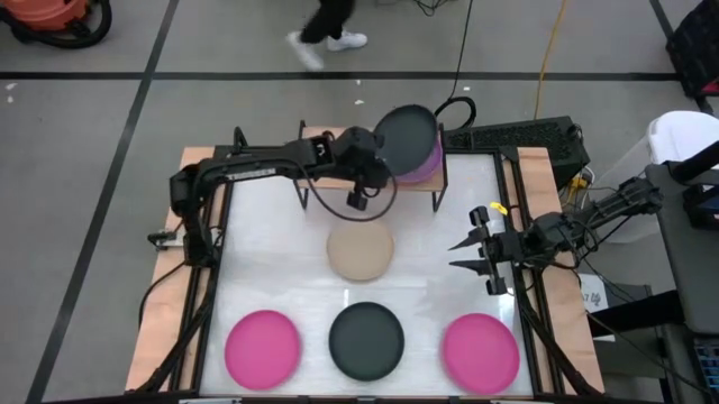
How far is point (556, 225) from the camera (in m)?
0.657
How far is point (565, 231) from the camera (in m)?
0.651
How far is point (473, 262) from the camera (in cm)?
71.3
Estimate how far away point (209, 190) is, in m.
0.685
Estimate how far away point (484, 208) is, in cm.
72.7
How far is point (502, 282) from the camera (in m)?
0.689
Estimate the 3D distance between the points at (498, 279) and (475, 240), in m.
0.085
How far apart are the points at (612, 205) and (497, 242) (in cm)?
27.1
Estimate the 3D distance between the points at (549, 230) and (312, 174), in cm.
45.6
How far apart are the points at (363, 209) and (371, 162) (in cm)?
12.0
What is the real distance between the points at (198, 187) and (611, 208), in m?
0.835
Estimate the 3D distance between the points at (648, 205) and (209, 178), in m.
0.909
